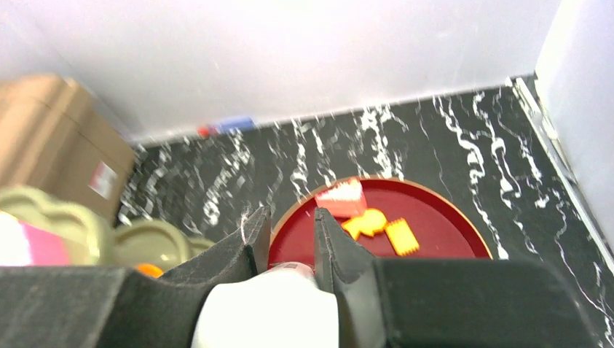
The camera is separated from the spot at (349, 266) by 3.1 in.
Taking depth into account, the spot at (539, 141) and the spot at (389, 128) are 9.0 in apart.
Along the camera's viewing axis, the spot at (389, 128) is 21.9 in out.
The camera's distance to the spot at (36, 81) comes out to 18.6 in.
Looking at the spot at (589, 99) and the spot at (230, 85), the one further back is the spot at (230, 85).
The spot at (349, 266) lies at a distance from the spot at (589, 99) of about 20.9 in.
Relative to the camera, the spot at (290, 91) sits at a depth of 22.9 in.
